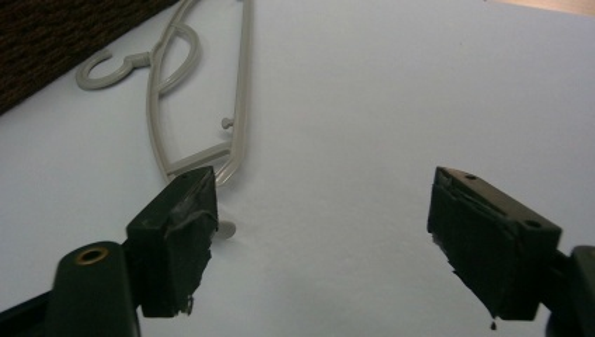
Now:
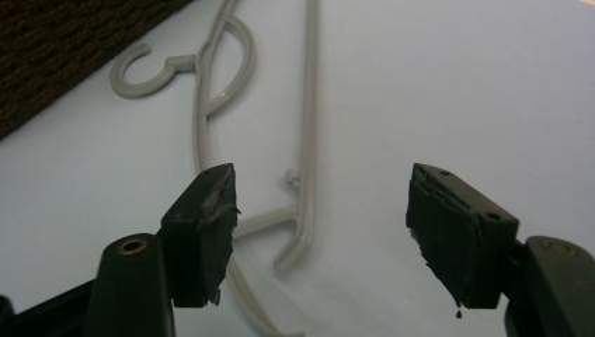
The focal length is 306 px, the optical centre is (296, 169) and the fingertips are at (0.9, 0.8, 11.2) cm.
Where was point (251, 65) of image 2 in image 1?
[196, 56]
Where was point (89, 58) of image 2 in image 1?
[56, 61]
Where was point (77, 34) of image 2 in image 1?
[46, 40]
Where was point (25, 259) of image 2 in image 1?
out of view
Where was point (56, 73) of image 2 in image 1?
[26, 73]
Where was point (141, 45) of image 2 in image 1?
[103, 51]
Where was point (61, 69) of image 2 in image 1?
[30, 69]
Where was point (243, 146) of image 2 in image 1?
[189, 113]
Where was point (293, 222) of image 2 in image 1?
[227, 151]
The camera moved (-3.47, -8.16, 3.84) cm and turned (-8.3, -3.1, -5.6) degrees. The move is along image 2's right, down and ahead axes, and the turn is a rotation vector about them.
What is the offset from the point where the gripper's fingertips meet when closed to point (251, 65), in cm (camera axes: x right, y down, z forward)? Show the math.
Match in image 1: (196, 56)
Lens distortion: small
With the camera's turn undone = (196, 56) rotated by (8.3, 3.1, 5.6) degrees = (222, -4)
Disparity in y = -4 - 65 = -69 px
Pixels from centre = -4 - 169 = -173 px
Depth = (focal length × move down - pixels from centre × move ahead) / disparity = (306 × (-8.16) - (-173) × 3.84) / (-69) = (-2496.96 - (-664.32)) / (-69) = -1832.64 / (-69) = 26.6 cm
Right of the camera = (x - centre x) × depth / focal length = (251 - 296) × 26.6 / 306 = -3.9 cm
Down from the camera = (y - centre y) × depth / focal length = (65 - 169) × 26.6 / 306 = -9.0 cm
Offset = (right, down, depth) - fingertips = (-3.9, -9.0, 26.6) - (0.9, 0.8, 11.2) = (-4.8, -9.8, 15.4) cm
If I closed now, would that point be between the fingertips? no
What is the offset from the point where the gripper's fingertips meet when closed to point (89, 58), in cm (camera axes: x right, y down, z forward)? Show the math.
Match in image 1: (56, 61)
Lens distortion: small
With the camera's turn undone = (56, 61) rotated by (8.3, 3.1, 5.6) degrees = (80, -10)
Disparity in y = -10 - 58 = -68 px
Pixels from centre = -10 - 169 = -179 px
Depth = (focal length × move down - pixels from centre × move ahead) / disparity = (306 × (-8.16) - (-179) × 3.84) / (-68) = (-2496.96 - (-687.36)) / (-68) = -1809.6 / (-68) = 26.6 cm
Right of the camera ≈ -18.2 cm
Down from the camera ≈ -9.8 cm
Offset = (right, down, depth) - fingertips = (-18.2, -9.8, 26.6) - (0.9, 0.8, 11.2) = (-19.1, -10.6, 15.4) cm
If I closed now, would that point be between the fingertips? no
